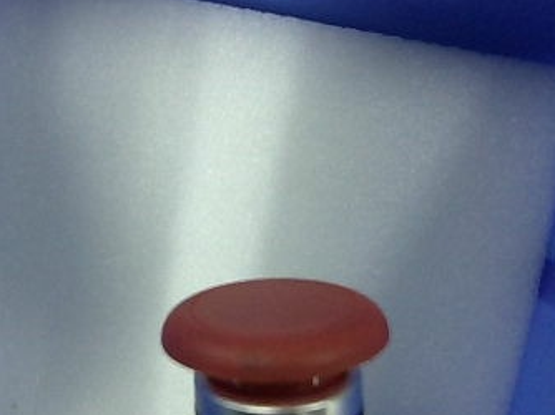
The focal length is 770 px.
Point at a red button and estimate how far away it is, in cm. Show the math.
Position in the image: (276, 342)
Opposite edges: (162, 341), (388, 341)
Span in the image = 388 - 162 = 226 px
True span ≈ 4.0 cm
Depth = focal length · true span / span in the image = 770 · 4.0 / 226 = 13.6 cm
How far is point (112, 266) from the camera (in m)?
0.216
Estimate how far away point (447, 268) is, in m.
0.217
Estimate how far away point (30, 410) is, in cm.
22.1
